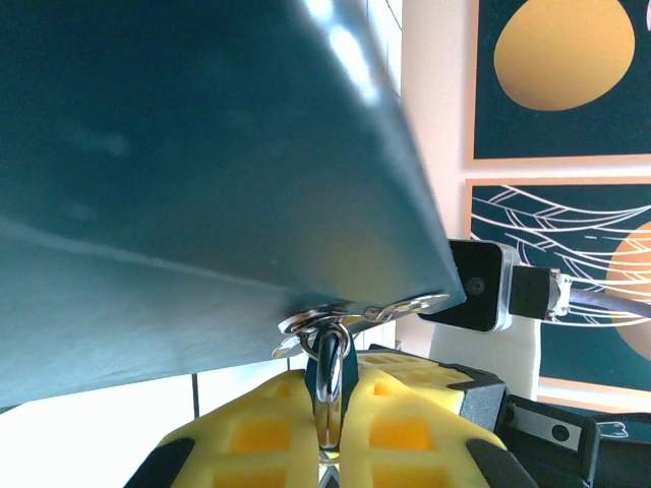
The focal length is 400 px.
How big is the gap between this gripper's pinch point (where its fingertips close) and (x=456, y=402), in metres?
0.05

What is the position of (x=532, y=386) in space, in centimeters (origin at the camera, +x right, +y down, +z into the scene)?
(9.6, 6.5, 18.3)

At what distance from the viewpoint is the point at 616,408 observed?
60.9cm

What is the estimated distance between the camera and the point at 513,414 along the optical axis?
6.56 inches

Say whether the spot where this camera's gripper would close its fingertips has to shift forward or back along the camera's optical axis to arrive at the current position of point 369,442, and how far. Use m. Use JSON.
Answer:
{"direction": "back", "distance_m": 0.027}

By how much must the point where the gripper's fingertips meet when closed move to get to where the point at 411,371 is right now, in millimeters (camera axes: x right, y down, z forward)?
(30, 10, 49)

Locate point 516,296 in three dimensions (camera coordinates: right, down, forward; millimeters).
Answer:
(89, 23, 184)

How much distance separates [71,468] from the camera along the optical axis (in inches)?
5.29

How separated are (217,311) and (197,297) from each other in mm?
11

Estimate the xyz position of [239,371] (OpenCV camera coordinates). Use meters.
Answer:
(-0.048, 0.071, 0.229)

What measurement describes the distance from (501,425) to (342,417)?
125 millimetres

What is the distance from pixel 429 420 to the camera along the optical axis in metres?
0.07

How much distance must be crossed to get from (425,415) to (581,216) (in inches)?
25.47

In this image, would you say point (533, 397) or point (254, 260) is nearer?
point (254, 260)

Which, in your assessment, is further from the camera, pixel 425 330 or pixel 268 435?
pixel 425 330

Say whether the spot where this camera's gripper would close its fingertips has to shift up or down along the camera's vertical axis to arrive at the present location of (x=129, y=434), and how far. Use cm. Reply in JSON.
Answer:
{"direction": "down", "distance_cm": 4.0}

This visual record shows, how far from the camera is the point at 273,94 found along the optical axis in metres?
0.04

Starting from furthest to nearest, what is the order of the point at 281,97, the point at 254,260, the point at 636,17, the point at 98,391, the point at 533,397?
1. the point at 636,17
2. the point at 533,397
3. the point at 98,391
4. the point at 254,260
5. the point at 281,97

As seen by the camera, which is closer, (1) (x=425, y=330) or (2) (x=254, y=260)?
(2) (x=254, y=260)

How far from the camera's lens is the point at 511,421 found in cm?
16.6

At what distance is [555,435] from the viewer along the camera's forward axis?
0.511ft

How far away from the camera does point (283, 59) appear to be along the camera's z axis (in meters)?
0.03

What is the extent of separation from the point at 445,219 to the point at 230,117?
2.160 ft

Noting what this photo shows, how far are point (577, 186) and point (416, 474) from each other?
0.66 m

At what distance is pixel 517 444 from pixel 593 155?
568 mm

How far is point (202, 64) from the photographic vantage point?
32 millimetres

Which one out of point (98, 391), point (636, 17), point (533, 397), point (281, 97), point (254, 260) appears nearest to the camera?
point (281, 97)
